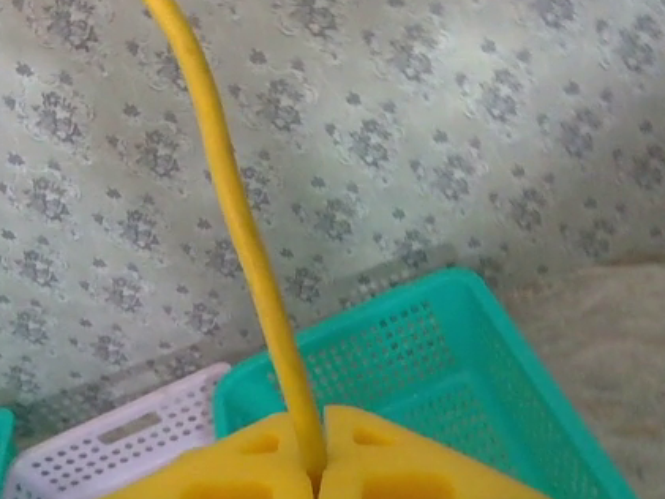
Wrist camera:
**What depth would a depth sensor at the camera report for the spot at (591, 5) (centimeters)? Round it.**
48 cm

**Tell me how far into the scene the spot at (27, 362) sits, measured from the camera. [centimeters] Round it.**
68 cm

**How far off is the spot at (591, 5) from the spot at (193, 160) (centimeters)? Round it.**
35 cm

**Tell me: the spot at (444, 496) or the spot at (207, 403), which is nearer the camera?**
The spot at (444, 496)

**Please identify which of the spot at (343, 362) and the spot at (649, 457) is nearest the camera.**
The spot at (649, 457)

